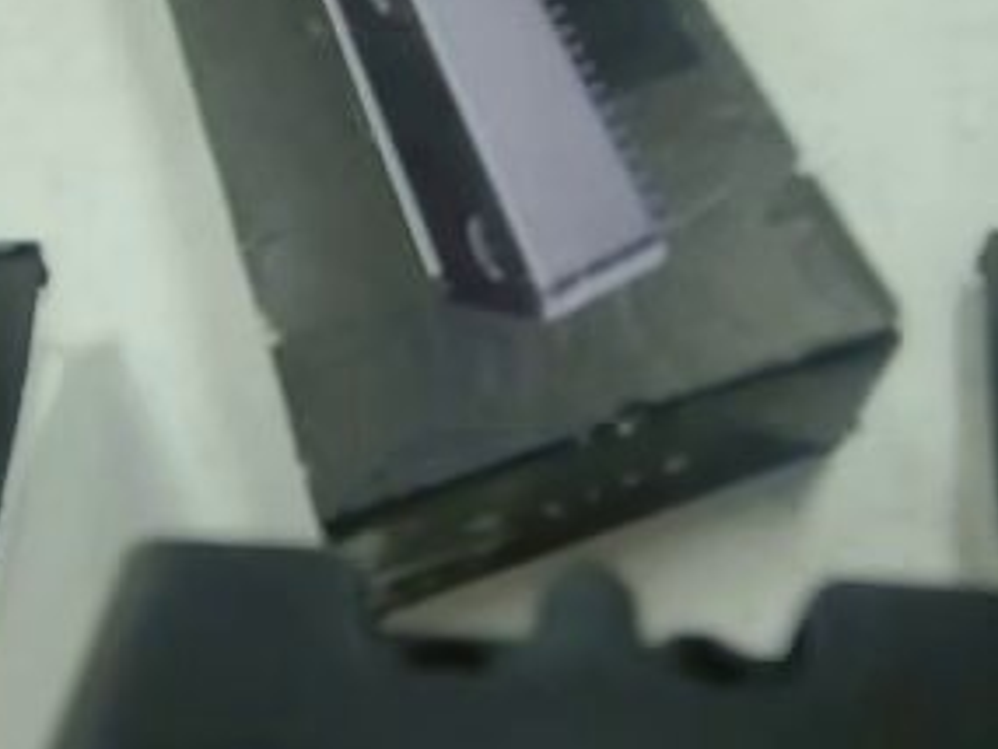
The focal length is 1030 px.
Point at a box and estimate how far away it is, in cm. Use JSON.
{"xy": [562, 295], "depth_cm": 9.4}
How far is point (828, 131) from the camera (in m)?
0.13
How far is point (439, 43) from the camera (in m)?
0.11
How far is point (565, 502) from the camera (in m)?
0.10
